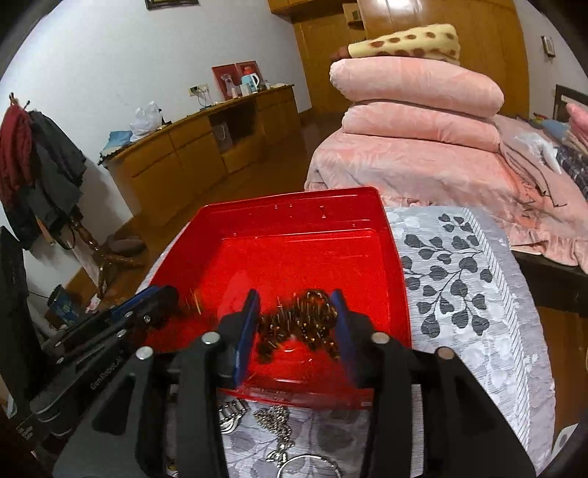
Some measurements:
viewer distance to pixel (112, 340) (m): 0.08
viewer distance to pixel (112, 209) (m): 1.35
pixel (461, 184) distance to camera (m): 0.48
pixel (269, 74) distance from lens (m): 2.43
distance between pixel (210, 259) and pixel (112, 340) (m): 0.24
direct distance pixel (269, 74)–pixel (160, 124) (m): 1.94
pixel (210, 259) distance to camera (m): 0.32
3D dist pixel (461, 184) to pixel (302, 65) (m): 3.73
